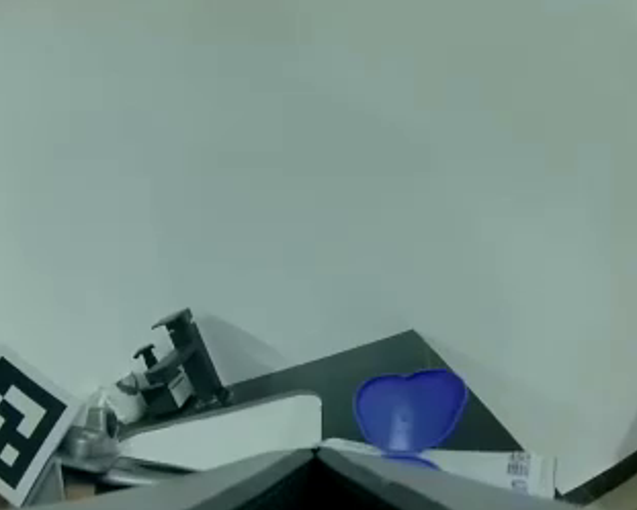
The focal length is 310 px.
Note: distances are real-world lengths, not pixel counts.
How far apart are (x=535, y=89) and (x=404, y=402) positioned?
0.676m

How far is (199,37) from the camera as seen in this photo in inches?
21.03

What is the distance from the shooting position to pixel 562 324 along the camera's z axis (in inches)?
21.89

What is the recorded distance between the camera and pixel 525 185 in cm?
55.0

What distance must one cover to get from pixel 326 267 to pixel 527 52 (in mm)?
630

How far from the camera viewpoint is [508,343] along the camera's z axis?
1.831ft

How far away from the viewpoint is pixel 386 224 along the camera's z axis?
554 millimetres

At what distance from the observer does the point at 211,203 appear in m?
0.552

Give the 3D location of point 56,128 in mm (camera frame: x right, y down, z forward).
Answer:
(-553, -291, 535)

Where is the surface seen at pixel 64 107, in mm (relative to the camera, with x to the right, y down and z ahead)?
(-533, -333, 533)

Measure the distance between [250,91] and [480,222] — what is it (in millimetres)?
488

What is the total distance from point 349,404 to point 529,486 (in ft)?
0.848

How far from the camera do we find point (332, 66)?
1.787 ft

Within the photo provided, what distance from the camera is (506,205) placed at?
551 millimetres

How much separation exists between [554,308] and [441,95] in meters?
0.487

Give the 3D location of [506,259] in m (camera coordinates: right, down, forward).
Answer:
(0.368, 0.000, 0.554)

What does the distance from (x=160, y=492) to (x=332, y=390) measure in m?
0.404

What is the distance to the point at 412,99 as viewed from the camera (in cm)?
54.7
